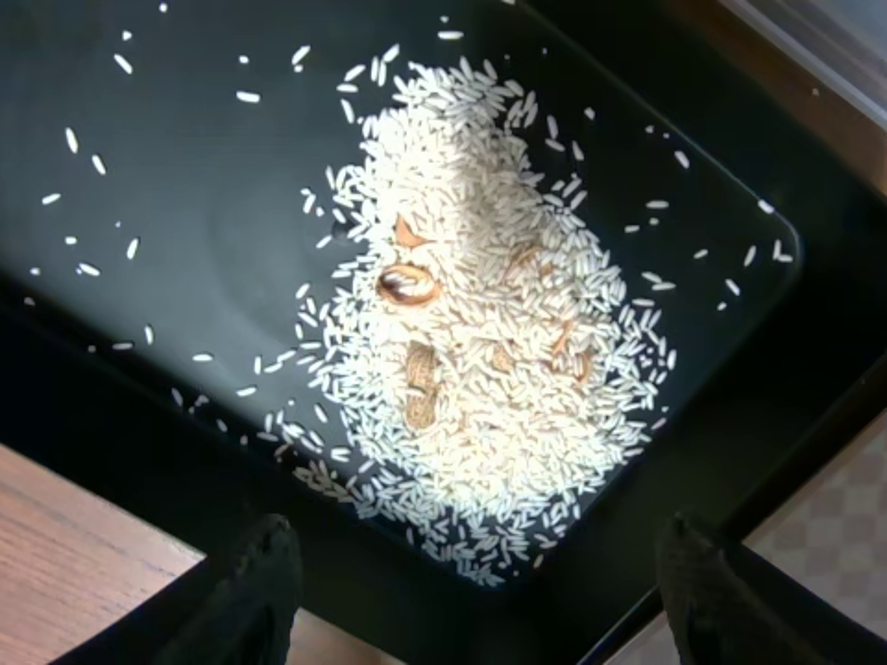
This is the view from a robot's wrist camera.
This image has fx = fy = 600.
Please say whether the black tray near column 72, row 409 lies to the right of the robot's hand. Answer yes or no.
No.

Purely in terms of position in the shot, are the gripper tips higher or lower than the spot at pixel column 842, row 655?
Higher.

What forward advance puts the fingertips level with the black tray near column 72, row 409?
0.081 meters.

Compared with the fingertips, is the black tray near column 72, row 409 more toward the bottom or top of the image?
Top.

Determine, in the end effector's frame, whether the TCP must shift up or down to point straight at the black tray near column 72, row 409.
Down.

